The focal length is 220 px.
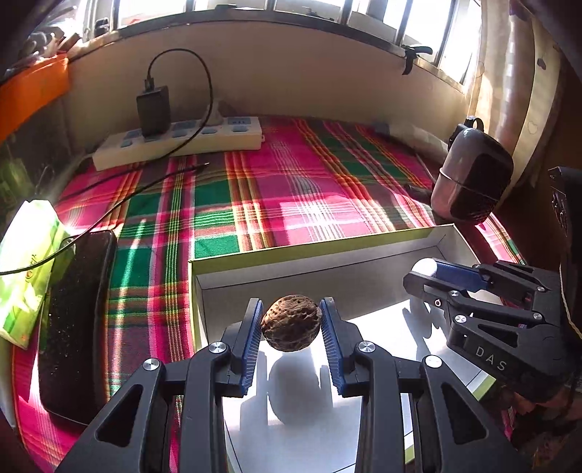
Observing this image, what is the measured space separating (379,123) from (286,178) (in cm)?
30.9

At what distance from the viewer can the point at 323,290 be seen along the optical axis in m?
0.161

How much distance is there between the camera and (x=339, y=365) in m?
0.069

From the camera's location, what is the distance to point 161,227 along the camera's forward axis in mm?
177

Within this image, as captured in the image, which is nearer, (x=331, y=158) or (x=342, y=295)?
(x=342, y=295)

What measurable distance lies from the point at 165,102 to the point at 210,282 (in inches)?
10.36

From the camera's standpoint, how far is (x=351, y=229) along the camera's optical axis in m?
0.209

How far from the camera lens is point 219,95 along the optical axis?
12.47 inches

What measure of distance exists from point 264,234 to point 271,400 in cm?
12.8

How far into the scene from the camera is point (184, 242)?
0.560ft

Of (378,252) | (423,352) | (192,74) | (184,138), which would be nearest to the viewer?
(423,352)

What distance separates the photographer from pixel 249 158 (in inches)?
10.41

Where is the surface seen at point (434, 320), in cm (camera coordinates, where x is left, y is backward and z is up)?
(-12.3, -15.6, -6.3)

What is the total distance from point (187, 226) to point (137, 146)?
0.169 m

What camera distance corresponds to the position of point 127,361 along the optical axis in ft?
0.344

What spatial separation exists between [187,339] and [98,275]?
0.089 meters

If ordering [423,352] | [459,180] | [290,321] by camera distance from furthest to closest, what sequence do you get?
[459,180] → [423,352] → [290,321]

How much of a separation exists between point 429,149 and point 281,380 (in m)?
0.468

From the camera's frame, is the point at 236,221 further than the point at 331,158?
No

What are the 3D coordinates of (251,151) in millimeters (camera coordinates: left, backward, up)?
(53, -277, 128)

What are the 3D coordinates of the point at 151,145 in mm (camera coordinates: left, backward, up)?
(182, -231, 134)

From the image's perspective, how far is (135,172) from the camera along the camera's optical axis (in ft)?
0.747

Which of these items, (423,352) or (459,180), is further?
(459,180)
